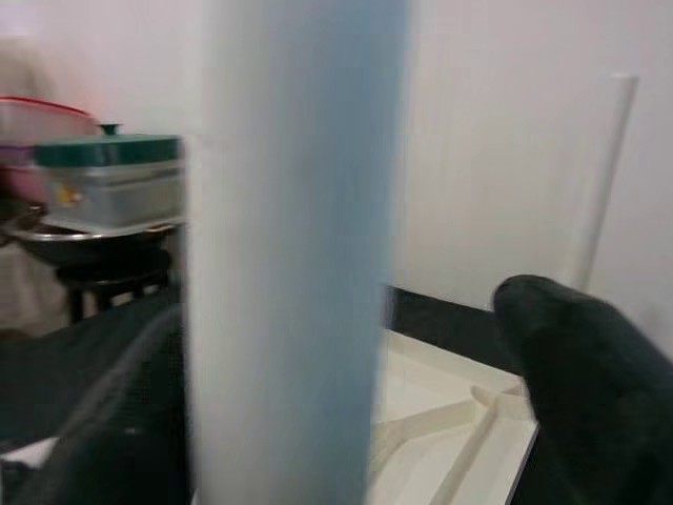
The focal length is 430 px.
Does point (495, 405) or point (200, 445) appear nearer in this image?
point (200, 445)

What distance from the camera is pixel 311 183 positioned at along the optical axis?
0.185 feet

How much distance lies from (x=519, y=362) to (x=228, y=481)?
58 mm

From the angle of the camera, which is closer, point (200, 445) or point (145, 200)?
point (200, 445)

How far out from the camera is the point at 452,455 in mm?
447

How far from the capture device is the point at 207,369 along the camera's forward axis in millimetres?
64

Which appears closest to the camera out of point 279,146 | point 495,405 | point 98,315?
point 279,146

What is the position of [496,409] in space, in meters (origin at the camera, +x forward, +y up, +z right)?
(0.509, -0.186, 0.181)

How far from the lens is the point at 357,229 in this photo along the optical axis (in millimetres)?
59

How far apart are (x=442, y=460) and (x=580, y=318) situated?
1.382 feet

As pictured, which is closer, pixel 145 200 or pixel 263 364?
pixel 263 364

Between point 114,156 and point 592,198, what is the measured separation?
2.761 feet

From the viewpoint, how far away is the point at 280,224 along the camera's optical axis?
0.058 meters

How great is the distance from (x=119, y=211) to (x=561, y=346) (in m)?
0.980

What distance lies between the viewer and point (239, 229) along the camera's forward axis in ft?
0.198

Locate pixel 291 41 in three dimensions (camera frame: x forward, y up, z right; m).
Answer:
(0.053, 0.027, -0.007)

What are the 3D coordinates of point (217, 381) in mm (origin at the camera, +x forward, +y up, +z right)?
(63, -19, -19)

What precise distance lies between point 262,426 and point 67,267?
1.077 m

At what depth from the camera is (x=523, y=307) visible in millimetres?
87

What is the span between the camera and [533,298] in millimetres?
86

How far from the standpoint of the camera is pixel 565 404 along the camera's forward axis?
7.2 cm

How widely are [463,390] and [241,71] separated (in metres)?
0.557

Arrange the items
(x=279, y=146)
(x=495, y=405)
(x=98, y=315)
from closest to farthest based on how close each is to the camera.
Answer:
(x=279, y=146) < (x=495, y=405) < (x=98, y=315)
